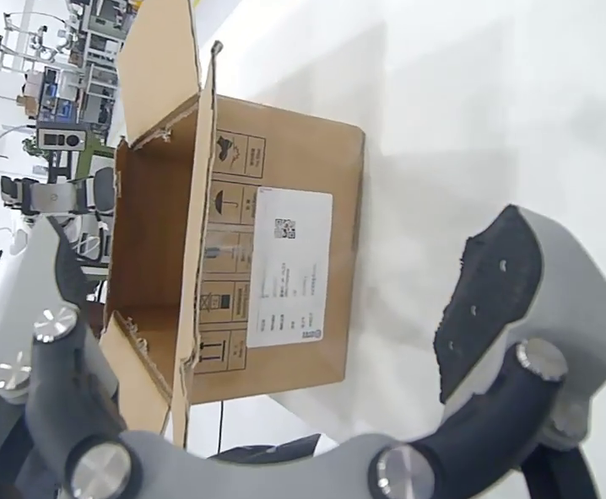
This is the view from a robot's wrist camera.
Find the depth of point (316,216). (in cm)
33.7
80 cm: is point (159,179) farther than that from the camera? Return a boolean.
false
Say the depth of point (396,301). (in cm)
34.1
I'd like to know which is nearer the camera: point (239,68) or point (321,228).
point (321,228)
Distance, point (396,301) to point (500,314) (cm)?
26.2
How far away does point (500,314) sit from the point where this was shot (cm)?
8.3
